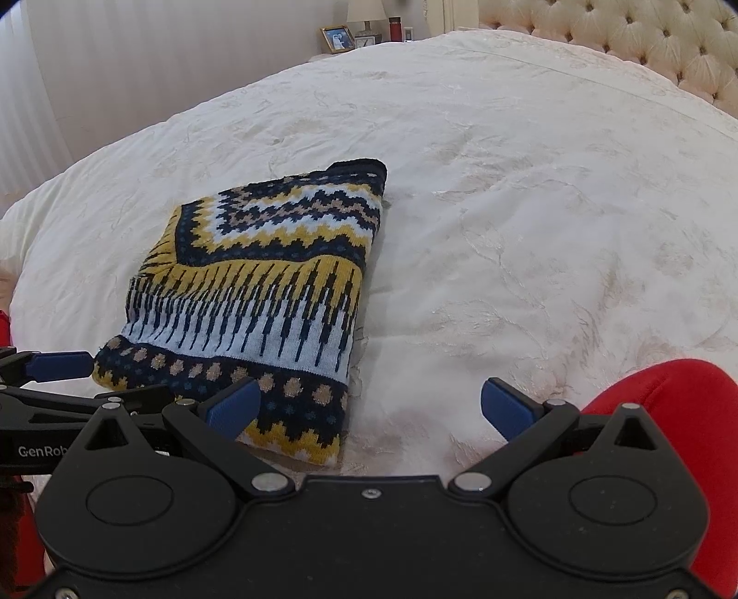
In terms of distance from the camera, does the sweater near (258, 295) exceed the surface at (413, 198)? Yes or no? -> No
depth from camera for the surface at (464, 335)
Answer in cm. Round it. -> 22 cm
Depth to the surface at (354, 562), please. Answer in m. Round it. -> 0.04 m
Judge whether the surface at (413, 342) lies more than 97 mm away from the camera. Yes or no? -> Yes
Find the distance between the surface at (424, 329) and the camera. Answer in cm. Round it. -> 23 cm
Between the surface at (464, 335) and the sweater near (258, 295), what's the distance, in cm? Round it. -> 14 cm
